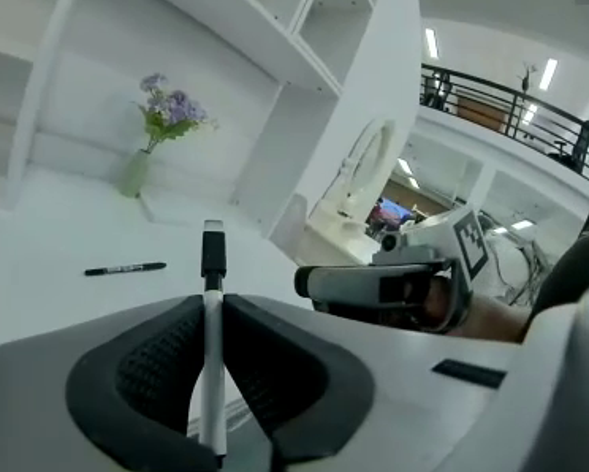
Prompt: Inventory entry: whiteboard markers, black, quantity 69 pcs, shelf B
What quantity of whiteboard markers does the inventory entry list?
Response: 69 pcs

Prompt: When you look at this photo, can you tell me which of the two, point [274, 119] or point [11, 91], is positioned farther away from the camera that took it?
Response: point [274, 119]

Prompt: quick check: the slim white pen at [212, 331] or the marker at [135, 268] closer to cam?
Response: the slim white pen

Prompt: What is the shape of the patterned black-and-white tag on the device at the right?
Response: Square

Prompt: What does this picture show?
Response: A black gripper holds a white pen with a black cap above a white desk, with another gripper nearby and a vase of flowers behind.

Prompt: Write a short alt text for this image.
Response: Gripper's-eye view of a white desk in a bright indoor space.

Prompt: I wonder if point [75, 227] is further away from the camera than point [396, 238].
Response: yes

